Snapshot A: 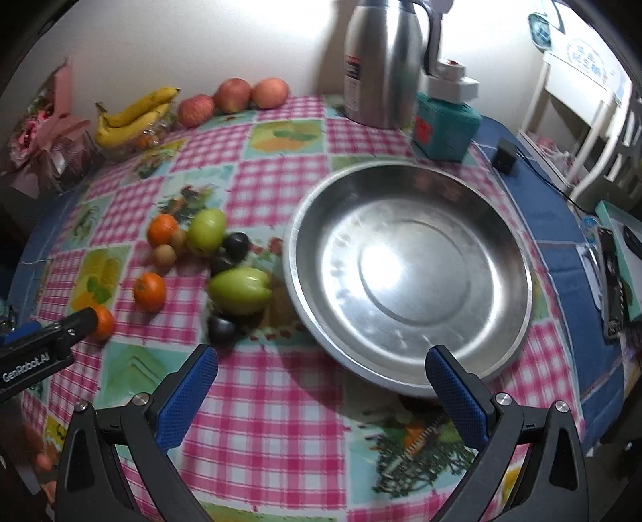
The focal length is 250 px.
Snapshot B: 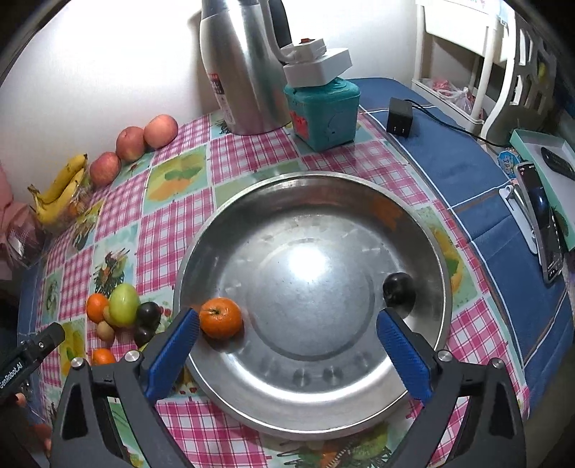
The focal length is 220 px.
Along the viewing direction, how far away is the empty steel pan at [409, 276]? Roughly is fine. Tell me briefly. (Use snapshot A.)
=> Roughly 212 millimeters.
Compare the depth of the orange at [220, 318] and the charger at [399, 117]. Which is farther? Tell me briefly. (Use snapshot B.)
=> It's the charger.
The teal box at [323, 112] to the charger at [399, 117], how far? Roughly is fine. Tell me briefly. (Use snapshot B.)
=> ~127 millimeters
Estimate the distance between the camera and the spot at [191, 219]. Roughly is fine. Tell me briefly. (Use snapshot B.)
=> Estimated at 254 millimeters.
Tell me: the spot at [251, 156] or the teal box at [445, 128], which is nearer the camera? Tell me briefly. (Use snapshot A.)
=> The teal box at [445, 128] is closer.
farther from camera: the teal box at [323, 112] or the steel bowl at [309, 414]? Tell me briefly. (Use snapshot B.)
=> The teal box is the more distant one.
